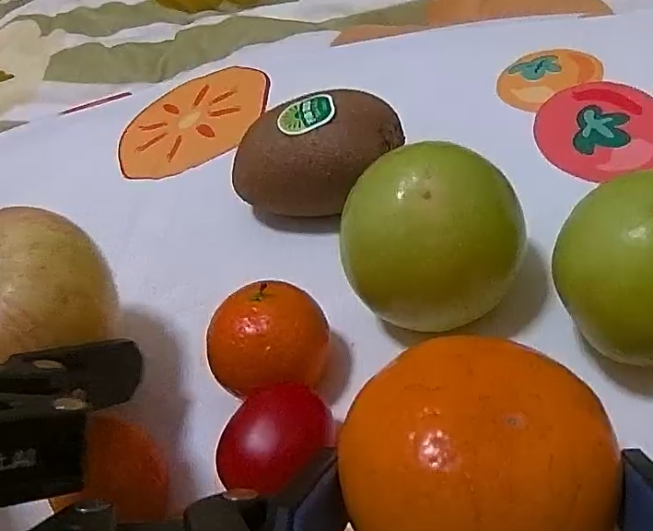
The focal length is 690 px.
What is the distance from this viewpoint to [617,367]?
181 mm

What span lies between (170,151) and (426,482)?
245 mm

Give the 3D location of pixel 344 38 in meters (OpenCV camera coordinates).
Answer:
(0.013, -0.237, 0.694)

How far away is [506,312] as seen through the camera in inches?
8.06

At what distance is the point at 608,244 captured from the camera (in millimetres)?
159

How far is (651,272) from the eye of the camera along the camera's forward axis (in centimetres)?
15.1

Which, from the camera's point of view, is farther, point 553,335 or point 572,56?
point 572,56

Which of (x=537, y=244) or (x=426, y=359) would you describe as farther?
(x=537, y=244)

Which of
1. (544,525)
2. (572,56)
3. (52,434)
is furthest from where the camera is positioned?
(572,56)

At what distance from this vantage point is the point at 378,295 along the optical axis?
0.193 metres

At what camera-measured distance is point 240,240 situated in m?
0.264

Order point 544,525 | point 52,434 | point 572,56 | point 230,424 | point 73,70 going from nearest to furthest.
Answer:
point 544,525 < point 52,434 < point 230,424 < point 572,56 < point 73,70

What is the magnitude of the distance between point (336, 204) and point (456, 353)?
11.8 cm

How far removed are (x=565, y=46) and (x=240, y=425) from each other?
0.224 meters

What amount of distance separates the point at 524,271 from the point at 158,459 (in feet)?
0.418

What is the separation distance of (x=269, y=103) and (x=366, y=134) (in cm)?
10.2

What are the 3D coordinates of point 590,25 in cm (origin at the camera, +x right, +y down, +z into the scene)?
(12.2, -11.8, 29.9)

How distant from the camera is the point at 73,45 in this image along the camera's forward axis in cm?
89.6

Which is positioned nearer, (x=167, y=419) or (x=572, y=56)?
(x=167, y=419)

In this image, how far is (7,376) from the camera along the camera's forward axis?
14.2cm

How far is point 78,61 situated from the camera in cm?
85.0

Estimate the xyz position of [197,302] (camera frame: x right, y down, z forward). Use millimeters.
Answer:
(-47, 13, 249)
